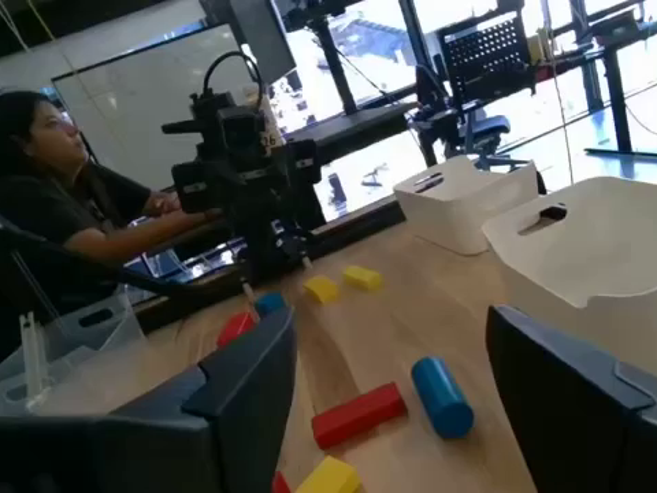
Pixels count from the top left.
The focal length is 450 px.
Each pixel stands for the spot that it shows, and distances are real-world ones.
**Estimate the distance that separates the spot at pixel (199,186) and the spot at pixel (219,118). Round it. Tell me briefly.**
About 9 centimeters.

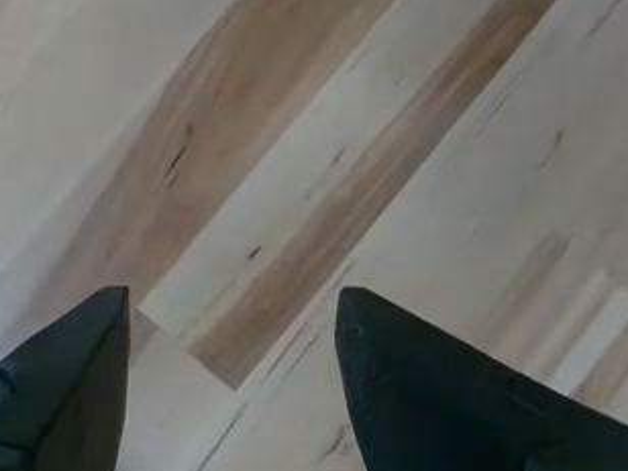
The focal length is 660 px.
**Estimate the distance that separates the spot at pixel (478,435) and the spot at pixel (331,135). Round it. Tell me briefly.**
About 17 centimeters.

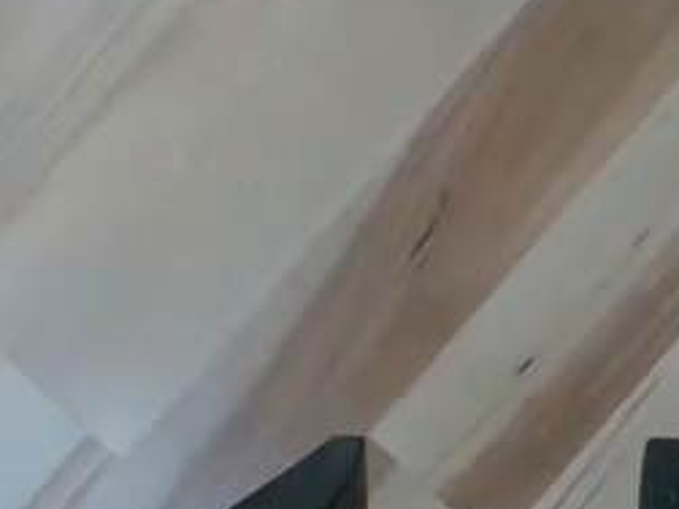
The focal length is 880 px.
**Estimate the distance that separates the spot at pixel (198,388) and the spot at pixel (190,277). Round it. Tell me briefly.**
About 3 centimeters.

